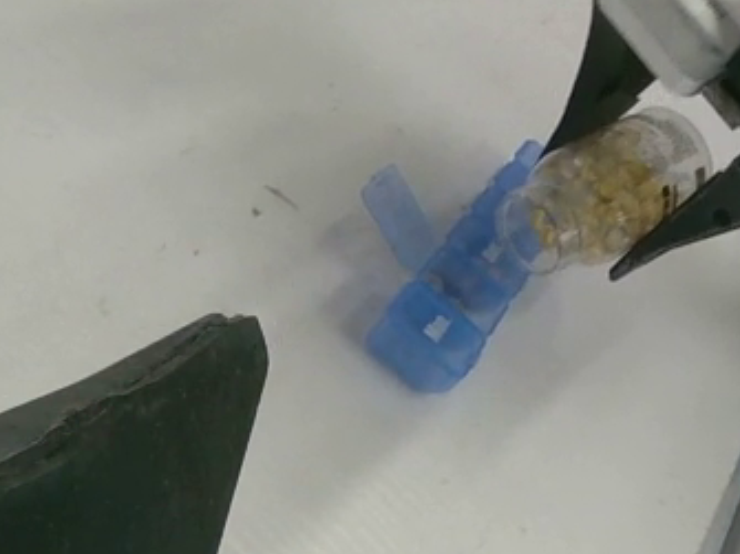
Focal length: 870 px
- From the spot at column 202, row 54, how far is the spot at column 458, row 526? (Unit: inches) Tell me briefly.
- Looks like 9.1 in.
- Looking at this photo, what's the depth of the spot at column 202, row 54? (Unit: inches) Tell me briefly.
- Close to 15.6 in.
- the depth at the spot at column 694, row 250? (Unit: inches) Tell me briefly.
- 20.0 in.
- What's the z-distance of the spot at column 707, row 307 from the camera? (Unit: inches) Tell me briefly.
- Approximately 18.9 in.
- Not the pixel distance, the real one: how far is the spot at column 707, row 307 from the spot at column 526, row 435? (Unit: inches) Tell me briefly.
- I'd say 7.3 in.
